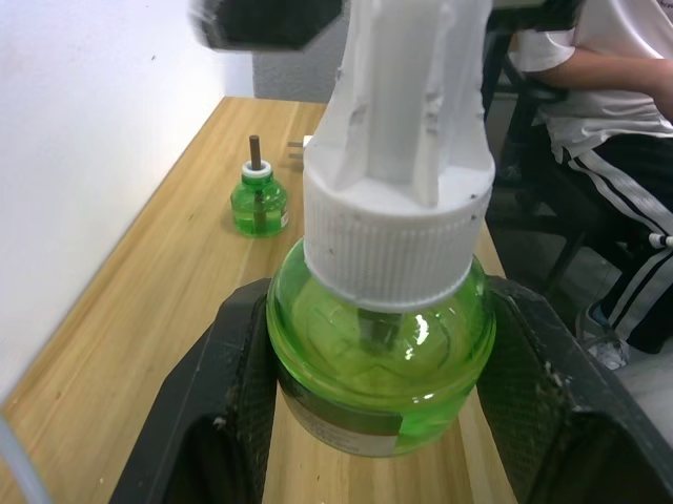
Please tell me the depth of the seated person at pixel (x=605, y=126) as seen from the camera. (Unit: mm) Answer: Estimated at 860 mm.
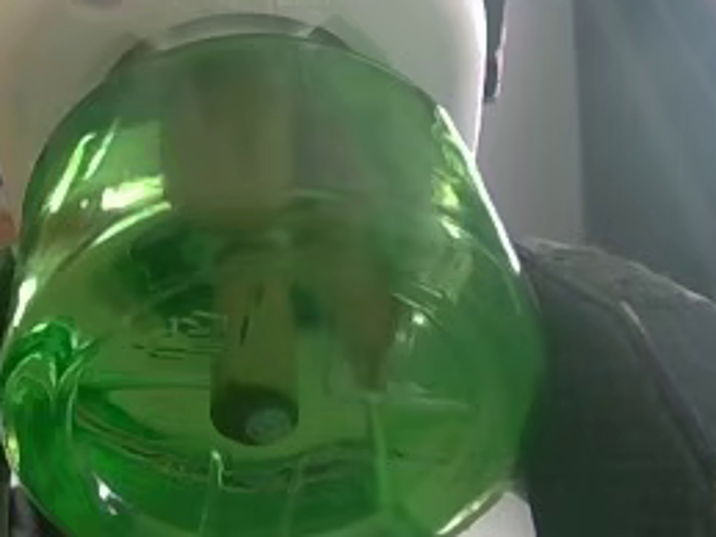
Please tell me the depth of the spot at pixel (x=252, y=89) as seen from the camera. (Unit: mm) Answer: Estimated at 89 mm.
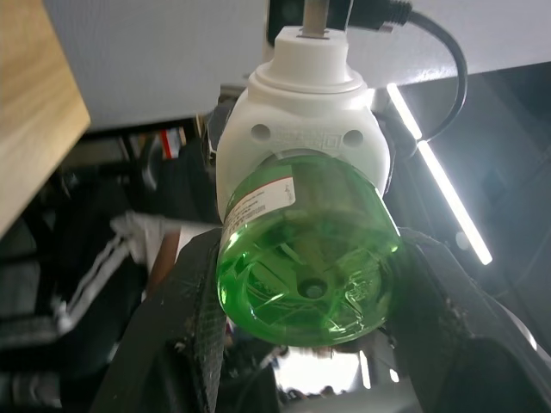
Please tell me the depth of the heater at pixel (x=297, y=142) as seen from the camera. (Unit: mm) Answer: Estimated at 96 mm.
